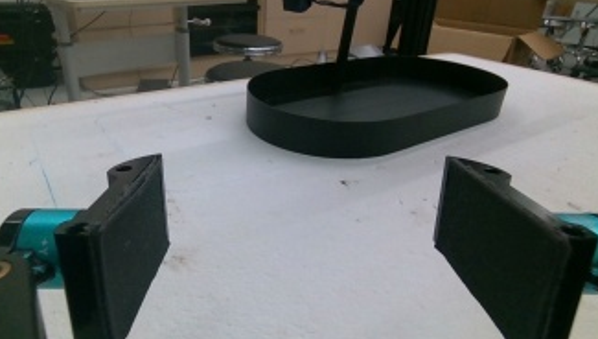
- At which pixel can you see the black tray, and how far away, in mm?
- (378, 105), 430 mm
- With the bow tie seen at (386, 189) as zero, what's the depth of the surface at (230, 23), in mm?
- No bow tie in view, so I can't say.
